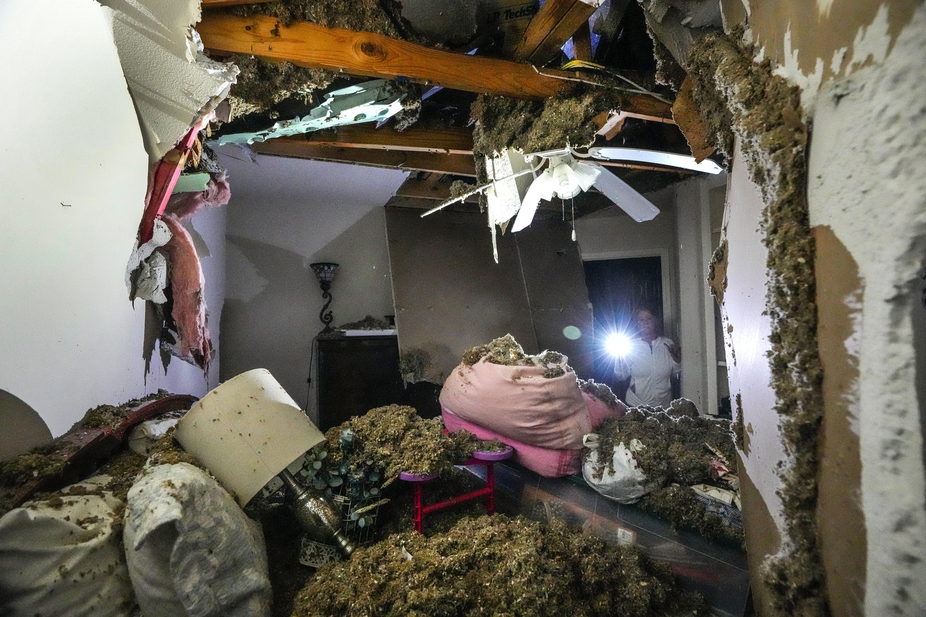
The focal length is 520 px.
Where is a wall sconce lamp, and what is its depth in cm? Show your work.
Pixel: (326, 288)
Opposite edges: (323, 262), (327, 330)
Size in pixels = √((327 − 323)² + (330 − 262)²) = 68 px
Real size ≈ 48.0 cm
Distance from the camera = focal length × real size ÷ size in pixels = 520 × 48.0 ÷ 68 = 367.1 cm
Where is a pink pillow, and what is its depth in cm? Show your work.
Pixel: (519, 403)
Opposite edges: (444, 383), (591, 424)
Size in pixels = √((591 − 444)² + (424 − 383)²) = 153 px
Real size ≈ 60.9 cm
Distance from the camera = focal length × real size ÷ size in pixels = 520 × 60.9 ÷ 153 = 207.0 cm
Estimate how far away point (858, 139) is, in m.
0.809
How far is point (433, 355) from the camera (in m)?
3.253
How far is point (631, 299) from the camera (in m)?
3.986
